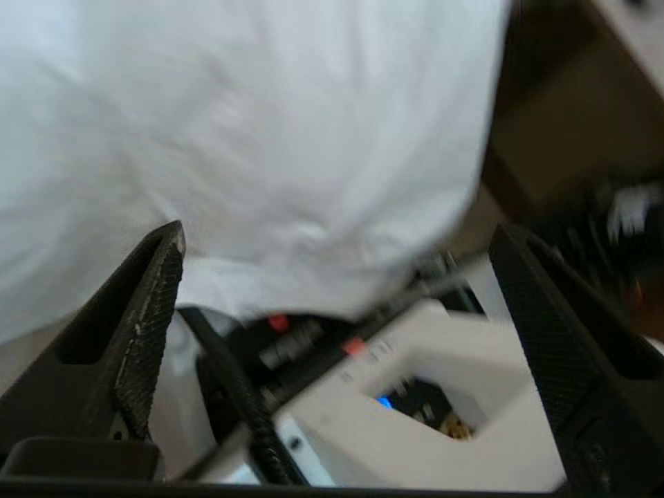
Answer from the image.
Depth comparison between the spot at (237, 127) and the spot at (452, 202): which is farther?
[A] the spot at (452, 202)
[B] the spot at (237, 127)
Answer: A
Can you tell me whether the spot at (220, 122) or the spot at (121, 227) is closer to the camera?
[A] the spot at (121, 227)
[B] the spot at (220, 122)
Answer: B
please estimate depth for the spot at (241, 162)
[A] 121.3 cm
[B] 42.3 cm
[C] 205.6 cm
[D] 71.6 cm
Answer: B
How far from the camera would you say the spot at (384, 100) is?
[A] 42.3 cm
[B] 26.8 cm
[C] 17.0 cm
[D] 66.8 cm
Answer: A
Estimate the distance between the camera and the spot at (463, 149).
[A] 131.5 cm
[B] 81.0 cm
[C] 49.9 cm
[D] 30.7 cm
Answer: C
